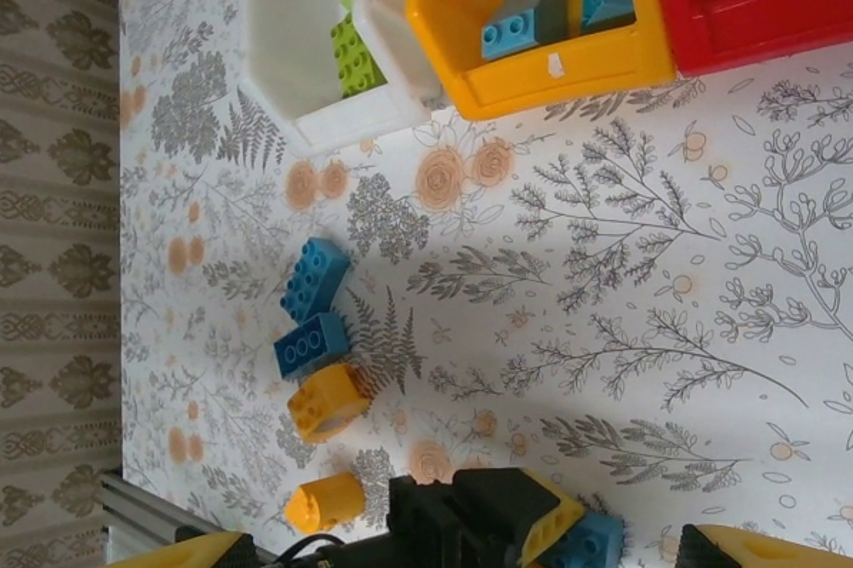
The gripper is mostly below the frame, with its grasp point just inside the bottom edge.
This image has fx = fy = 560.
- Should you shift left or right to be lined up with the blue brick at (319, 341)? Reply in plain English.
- To bring the tool in line with the blue brick at (319, 341), nudge it left.
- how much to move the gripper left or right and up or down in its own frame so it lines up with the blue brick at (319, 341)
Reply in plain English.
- In gripper coordinates, pointing the fingers straight at the blue brick at (319, 341) calls for a shift of 0.104 m left and 0.103 m down.
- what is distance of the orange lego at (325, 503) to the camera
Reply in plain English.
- Relative to the camera, the orange lego at (325, 503) sits at a depth of 0.394 m.
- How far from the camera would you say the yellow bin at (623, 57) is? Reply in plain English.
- The depth of the yellow bin is 0.252 m.
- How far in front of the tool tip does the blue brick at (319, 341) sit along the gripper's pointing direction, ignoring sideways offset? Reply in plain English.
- Along the tool axis, the blue brick at (319, 341) sits beyond the tool tip by 0.307 m.
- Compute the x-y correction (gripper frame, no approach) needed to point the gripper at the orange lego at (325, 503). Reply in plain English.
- Aligning the claw with the orange lego at (325, 503) in the gripper's frame takes 0.096 m left and 0.198 m down.
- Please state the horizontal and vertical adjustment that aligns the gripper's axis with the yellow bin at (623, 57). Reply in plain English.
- In the gripper's frame, pointing the fingers straight at the yellow bin at (623, 57) calls for a shift of 0.074 m right and 0.083 m up.
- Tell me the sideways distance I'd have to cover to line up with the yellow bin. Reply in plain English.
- I need to move sideways to line up with the yellow bin, and the move is 0.074 m right.
